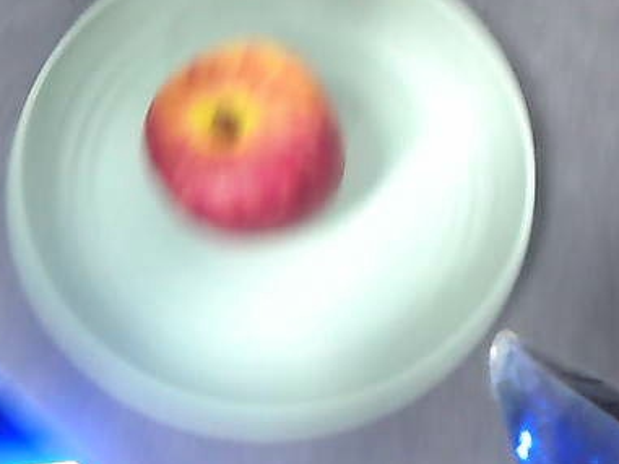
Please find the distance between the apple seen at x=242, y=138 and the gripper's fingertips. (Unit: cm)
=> It's 11.6 centimetres.
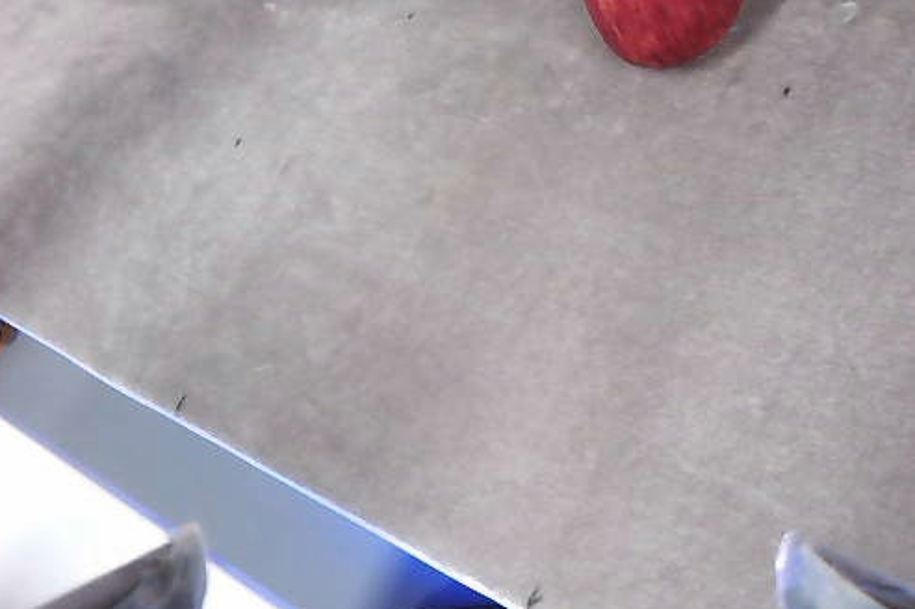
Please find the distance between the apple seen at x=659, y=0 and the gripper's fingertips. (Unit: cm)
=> It's 29.8 centimetres.
